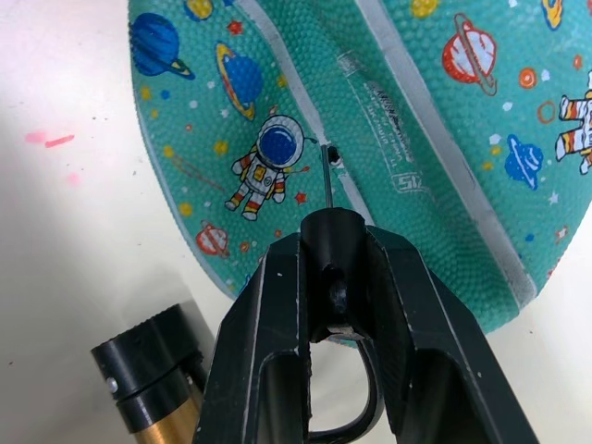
(1) Which has the larger depth value, the point at (552, 62) or the point at (217, 87)?
Solution: That's the point at (217, 87).
(2) Of the two, the point at (73, 261) and the point at (333, 256), which is closest to the camera?
Solution: The point at (333, 256) sits closer.
(3) Measure how far the point at (552, 62) and the point at (333, 256) are from each other.
Solution: Approximately 0.070 m.
(4) From this vantage point, how far off is the point at (508, 262)?
Solution: It's roughly 0.102 m from the lens.
(5) In three-dimensional space, how far apart are the point at (73, 261) and the point at (508, 262)?
Solution: About 0.185 m apart.
(6) How far into the scene is the point at (549, 207), counting from the camera?
Solution: I'd estimate 0.097 m.
(7) distance from camera to the point at (308, 18)?
Solution: Somewhere near 0.114 m.
